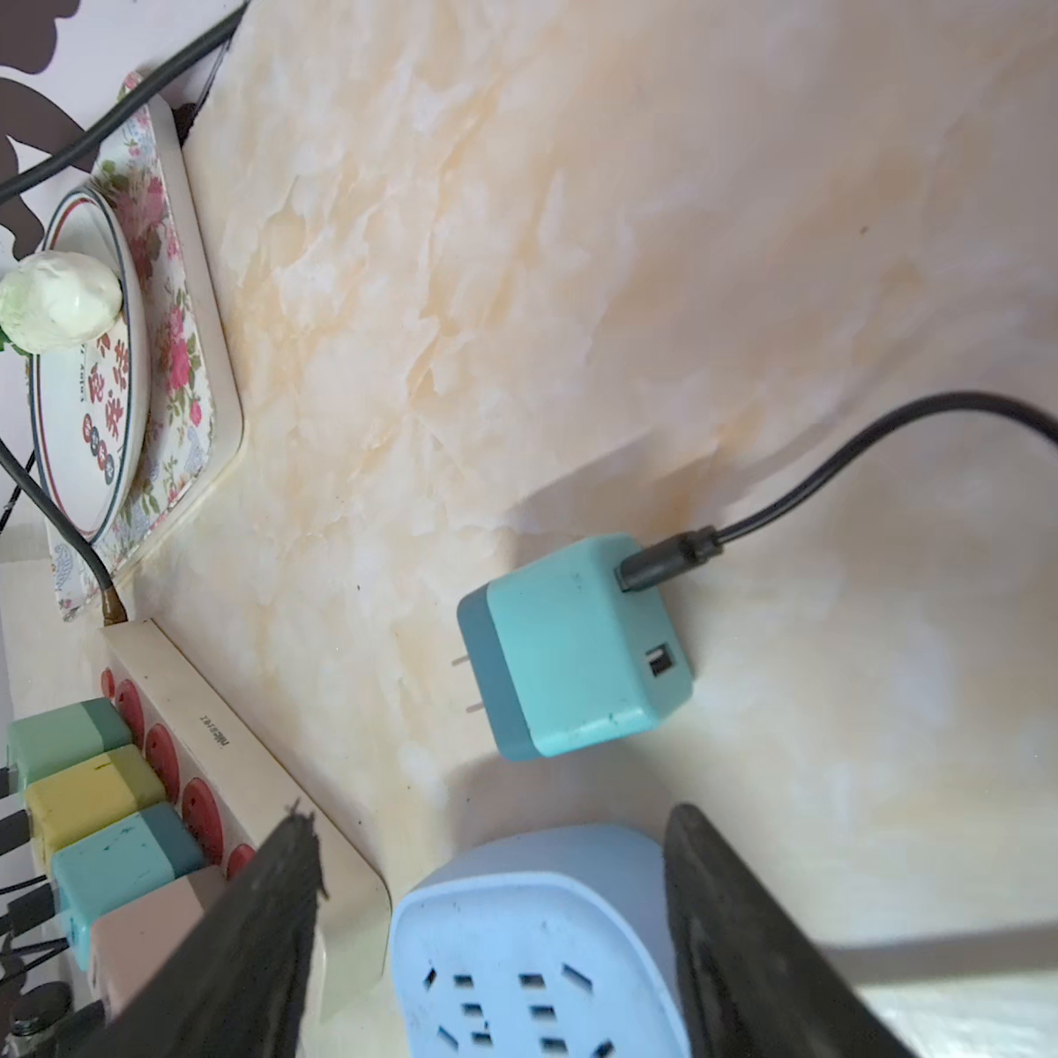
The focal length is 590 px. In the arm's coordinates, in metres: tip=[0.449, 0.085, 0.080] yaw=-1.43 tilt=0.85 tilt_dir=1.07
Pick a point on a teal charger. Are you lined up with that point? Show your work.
Teal charger: at (573, 644)
Spot straight below the gripper: (682, 731)
Error right in the image ≈ -0.014 m
Error up in the image ≈ 0.023 m
Image right, in the arm's axes = (cos(yaw), sin(yaw)) = (cos(-1.43), sin(-1.43)) = (0.140, -0.990)
Image up, in the arm's axes = (-sin(yaw), cos(yaw)) = (0.990, 0.140)
Move = error right · image right + error up · image up = -0.014 · (0.140, -0.990) + 0.023 · (0.990, 0.140) = (0.021, 0.017) m
Target = tip + move = (0.449, 0.085) + (0.021, 0.017) = (0.470, 0.102) m
Length of the move = √(0.021² + 0.017²) = 0.027 m
Lined up (within 0.02 m)? 0.027 ≥ 0.02, so no
